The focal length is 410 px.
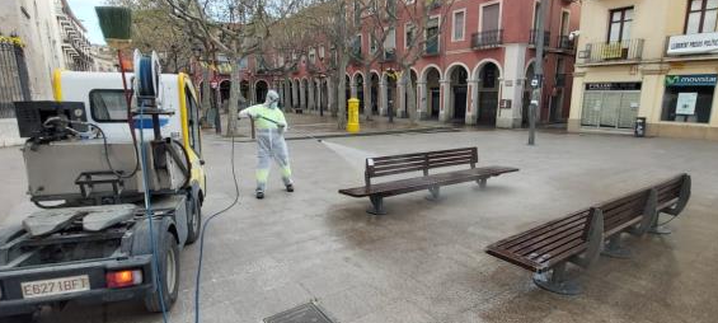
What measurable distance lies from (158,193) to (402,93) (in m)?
28.6

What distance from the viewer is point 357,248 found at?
4455mm

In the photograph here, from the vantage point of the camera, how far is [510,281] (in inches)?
144

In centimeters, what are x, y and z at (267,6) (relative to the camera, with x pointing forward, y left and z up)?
(1772, 381, 648)

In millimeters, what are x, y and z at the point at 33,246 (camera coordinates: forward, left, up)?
(2957, 2253, -589)

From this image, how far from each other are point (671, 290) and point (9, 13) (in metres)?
21.7

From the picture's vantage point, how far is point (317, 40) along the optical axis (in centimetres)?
2971

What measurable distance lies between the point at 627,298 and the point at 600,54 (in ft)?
63.2

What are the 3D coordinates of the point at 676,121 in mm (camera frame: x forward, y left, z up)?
(16877, -13382, 1684)

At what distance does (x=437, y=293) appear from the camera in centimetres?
345

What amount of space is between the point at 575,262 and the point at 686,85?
1786 centimetres

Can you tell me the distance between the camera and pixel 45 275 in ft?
8.44

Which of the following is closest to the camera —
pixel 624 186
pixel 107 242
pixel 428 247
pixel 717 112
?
pixel 107 242

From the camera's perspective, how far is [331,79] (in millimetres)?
30949

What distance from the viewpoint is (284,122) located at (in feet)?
22.1

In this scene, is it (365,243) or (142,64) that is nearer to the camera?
(142,64)

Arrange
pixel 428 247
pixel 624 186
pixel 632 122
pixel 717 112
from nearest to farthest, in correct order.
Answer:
pixel 428 247 < pixel 624 186 < pixel 717 112 < pixel 632 122

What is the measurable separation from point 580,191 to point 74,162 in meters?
7.23

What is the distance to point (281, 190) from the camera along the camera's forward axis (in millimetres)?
7273

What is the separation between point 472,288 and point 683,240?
9.72 feet

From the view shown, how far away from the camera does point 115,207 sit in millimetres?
3325

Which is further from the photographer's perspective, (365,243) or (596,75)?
(596,75)

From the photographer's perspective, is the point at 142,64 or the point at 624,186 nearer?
the point at 142,64
